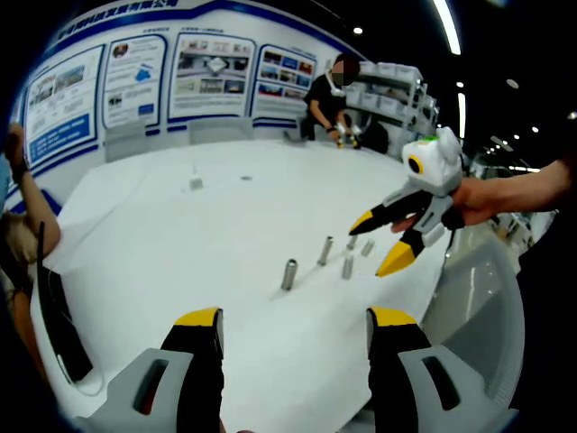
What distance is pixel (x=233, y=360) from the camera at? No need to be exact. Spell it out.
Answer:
seventeen centimetres
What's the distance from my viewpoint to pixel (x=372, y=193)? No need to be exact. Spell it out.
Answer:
sixty-eight centimetres
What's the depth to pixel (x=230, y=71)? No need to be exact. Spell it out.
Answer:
one hundred sixty centimetres
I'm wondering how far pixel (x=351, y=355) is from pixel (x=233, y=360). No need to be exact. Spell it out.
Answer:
fifteen centimetres
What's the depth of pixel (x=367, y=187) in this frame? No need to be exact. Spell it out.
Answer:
seventy-three centimetres
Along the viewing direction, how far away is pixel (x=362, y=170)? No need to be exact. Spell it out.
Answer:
ninety-four centimetres
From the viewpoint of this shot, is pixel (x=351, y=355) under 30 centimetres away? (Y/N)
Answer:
Y
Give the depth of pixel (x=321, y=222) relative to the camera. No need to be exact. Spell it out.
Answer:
forty-five centimetres
